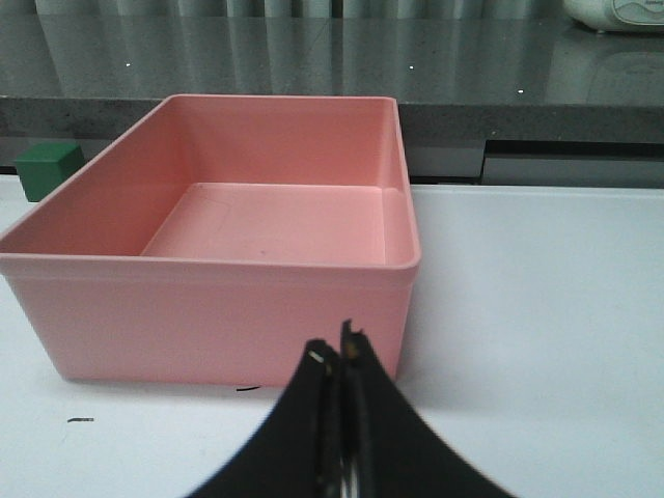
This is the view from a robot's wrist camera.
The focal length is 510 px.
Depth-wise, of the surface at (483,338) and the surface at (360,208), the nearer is the surface at (483,338).
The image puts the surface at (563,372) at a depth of 34.1 centimeters.
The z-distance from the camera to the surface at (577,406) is 31.6 centimeters.
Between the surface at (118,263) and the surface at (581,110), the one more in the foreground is the surface at (118,263).
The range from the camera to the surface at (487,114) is 54.9 centimeters.
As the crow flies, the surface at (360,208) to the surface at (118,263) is 30.2 centimeters.
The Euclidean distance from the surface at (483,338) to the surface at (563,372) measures 5.5 centimeters.
